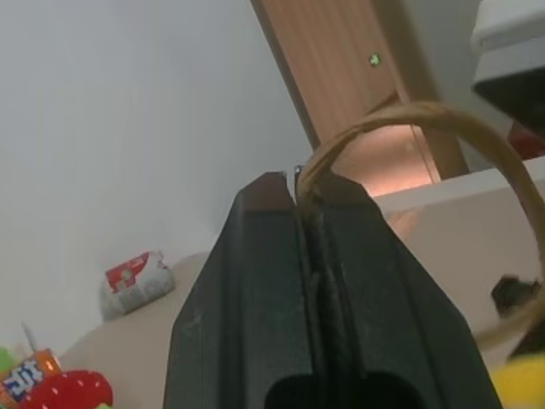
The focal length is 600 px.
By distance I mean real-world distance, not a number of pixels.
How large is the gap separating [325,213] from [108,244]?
815 millimetres

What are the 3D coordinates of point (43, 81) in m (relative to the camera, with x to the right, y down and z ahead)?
(-0.322, -0.173, 0.816)

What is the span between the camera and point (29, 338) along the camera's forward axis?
74.2 centimetres

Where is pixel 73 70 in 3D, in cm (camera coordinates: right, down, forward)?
(-29.1, -19.6, 85.2)

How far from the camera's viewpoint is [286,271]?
2.75 inches

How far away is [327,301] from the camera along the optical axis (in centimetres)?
6.9

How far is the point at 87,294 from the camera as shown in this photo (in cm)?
81.6

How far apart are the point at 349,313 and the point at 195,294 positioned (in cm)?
2.0

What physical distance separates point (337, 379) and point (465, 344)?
0.014m

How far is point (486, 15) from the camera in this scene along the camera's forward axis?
158 mm

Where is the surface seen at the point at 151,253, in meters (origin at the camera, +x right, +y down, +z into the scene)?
(-0.170, 0.067, 0.836)

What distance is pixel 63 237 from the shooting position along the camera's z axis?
2.631 ft

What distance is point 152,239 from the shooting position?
0.912 m

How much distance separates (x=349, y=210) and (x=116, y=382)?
1.972 feet

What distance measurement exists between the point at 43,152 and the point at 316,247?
2.611ft

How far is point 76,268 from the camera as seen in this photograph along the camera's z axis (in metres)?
0.811

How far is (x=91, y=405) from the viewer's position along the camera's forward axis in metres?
0.522

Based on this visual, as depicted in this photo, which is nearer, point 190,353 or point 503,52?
point 190,353

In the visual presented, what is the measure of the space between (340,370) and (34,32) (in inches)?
34.23
